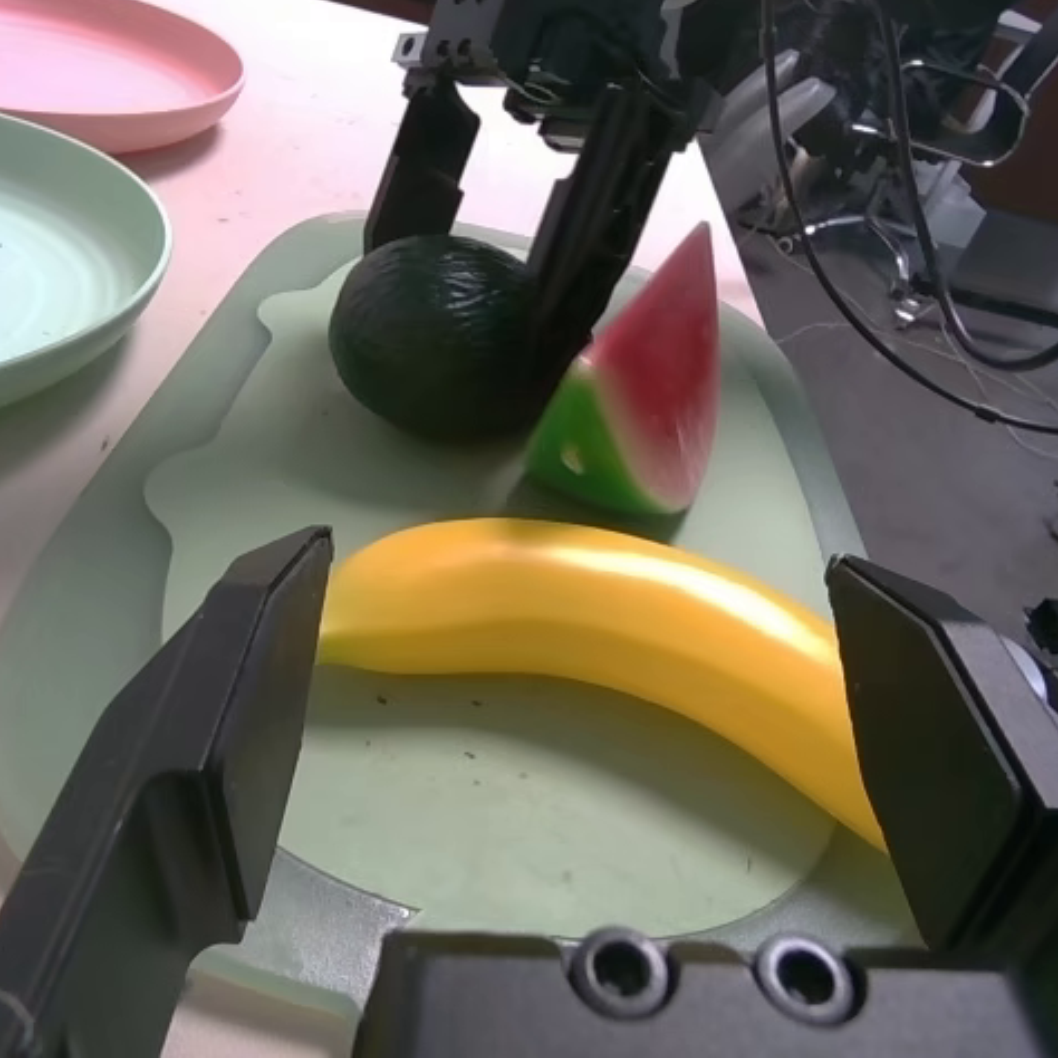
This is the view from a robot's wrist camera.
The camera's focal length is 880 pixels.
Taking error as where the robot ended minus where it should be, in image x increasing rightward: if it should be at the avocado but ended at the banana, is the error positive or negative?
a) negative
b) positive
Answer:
b
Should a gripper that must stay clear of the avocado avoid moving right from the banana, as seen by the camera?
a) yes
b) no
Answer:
b
